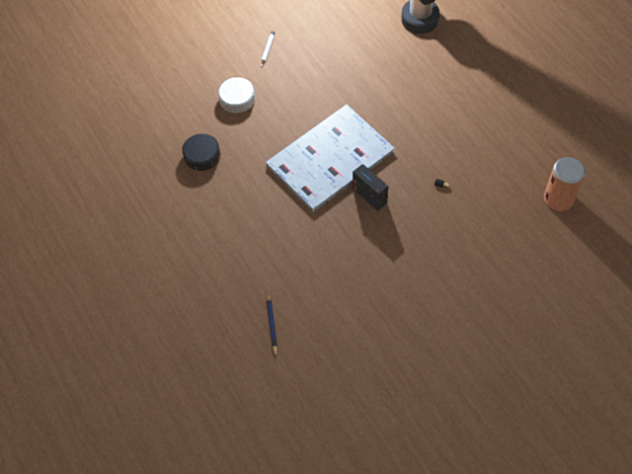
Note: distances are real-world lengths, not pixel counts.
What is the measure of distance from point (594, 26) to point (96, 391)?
4.817 feet

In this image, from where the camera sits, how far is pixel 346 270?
1954mm

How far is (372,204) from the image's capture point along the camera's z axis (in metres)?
2.02

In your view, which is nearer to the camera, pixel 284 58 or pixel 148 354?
pixel 148 354

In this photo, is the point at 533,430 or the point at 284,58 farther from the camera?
the point at 284,58

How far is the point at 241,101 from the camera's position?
2142mm

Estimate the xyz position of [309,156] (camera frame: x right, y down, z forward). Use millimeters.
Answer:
(-15, -183, 2082)

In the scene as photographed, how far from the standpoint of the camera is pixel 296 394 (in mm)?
1821

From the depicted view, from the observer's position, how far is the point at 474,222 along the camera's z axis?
78.71 inches

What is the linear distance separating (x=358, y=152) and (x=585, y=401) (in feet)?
2.40

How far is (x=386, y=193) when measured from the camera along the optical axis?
6.519ft

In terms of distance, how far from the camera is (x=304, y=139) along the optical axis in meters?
2.10

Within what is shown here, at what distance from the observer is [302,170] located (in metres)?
2.06

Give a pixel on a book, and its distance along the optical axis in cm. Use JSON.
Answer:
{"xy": [329, 157], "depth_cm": 207.9}

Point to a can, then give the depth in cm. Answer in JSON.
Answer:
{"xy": [236, 95], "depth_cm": 215.1}

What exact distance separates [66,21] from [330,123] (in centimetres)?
75.8

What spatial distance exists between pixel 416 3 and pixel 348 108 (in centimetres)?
31.6

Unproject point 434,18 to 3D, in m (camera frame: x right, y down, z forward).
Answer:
(0.293, -0.538, 2.246)

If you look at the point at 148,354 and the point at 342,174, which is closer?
the point at 148,354
